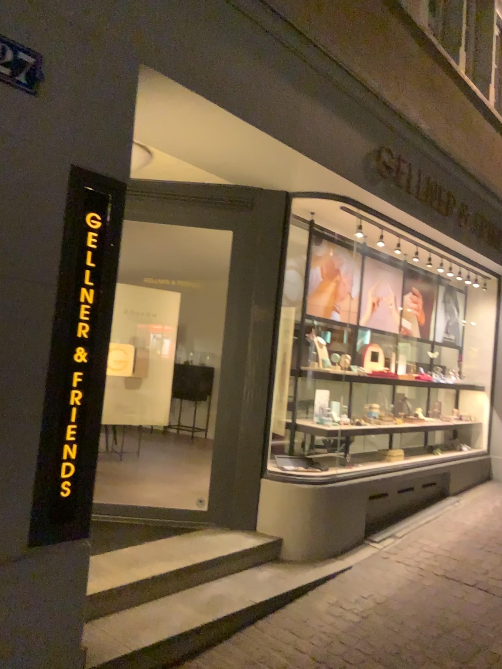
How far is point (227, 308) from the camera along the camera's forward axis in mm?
3959

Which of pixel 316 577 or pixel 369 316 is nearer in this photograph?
pixel 316 577

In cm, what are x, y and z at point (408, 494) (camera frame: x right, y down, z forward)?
(134, 141, 476)

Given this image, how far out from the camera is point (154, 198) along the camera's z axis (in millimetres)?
3857

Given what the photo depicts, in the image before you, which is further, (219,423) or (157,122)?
(219,423)

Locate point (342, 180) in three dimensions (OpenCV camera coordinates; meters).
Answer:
(0.59, -0.94, 3.59)

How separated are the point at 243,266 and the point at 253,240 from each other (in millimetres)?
196

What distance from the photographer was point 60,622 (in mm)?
2115

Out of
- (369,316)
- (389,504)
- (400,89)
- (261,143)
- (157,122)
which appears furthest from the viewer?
(369,316)

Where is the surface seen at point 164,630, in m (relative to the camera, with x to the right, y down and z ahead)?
(-0.39, 1.39, 2.58)

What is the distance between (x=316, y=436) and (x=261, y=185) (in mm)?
1984

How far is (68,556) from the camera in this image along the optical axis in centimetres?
214

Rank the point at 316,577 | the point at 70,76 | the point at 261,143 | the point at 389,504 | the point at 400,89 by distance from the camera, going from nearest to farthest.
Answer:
the point at 70,76
the point at 261,143
the point at 316,577
the point at 400,89
the point at 389,504

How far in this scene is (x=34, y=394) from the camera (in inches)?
80.0

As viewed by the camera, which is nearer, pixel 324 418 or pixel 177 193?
pixel 177 193

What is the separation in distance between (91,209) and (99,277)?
0.27m

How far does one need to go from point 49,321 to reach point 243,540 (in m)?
2.08

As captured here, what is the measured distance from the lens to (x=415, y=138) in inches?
168

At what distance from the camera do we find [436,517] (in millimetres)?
4684

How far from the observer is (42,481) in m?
2.07

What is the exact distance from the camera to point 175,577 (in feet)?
9.98

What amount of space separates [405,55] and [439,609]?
3.80 metres

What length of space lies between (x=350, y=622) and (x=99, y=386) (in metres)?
1.91
